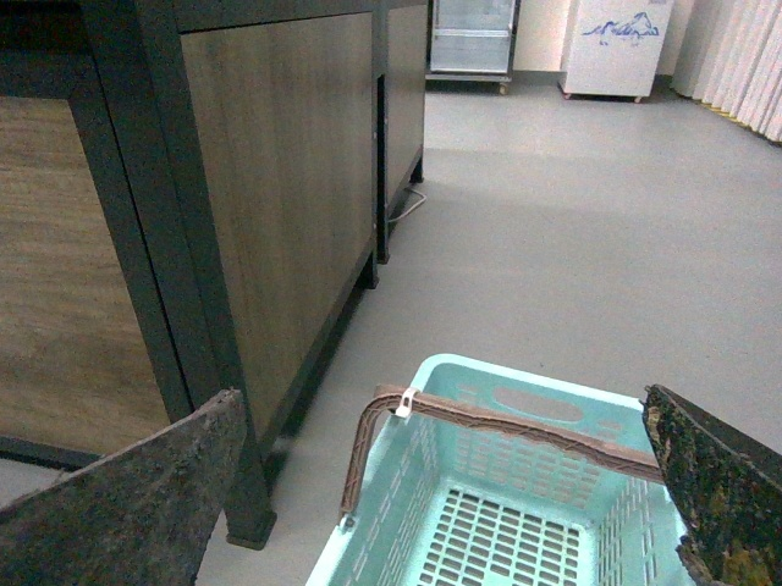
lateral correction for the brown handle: right
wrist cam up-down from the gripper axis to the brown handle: down by 20.4 cm
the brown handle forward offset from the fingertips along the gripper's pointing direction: 15.9 cm
